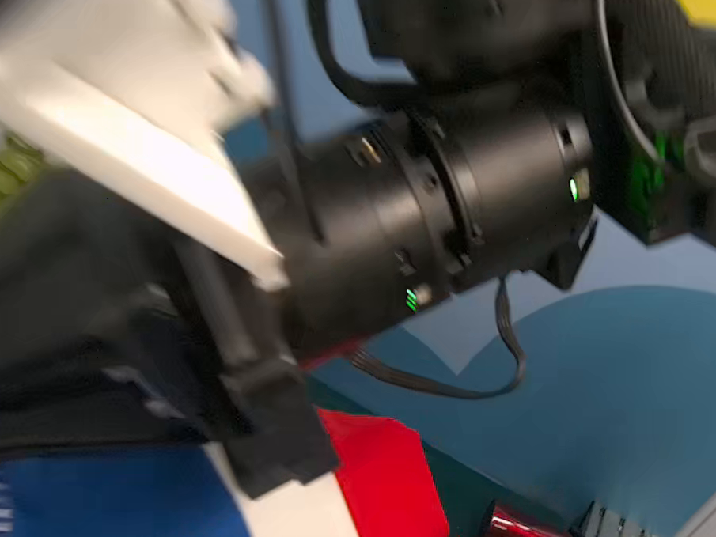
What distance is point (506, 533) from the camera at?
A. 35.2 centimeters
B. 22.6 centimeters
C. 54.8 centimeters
C

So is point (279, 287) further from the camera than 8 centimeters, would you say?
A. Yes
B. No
A

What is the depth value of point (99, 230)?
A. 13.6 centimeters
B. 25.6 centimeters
A

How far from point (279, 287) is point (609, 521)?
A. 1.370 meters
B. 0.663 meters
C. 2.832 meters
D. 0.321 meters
B

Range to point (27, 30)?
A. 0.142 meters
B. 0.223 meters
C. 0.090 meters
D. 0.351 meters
C

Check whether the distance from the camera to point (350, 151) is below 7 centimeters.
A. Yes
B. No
B

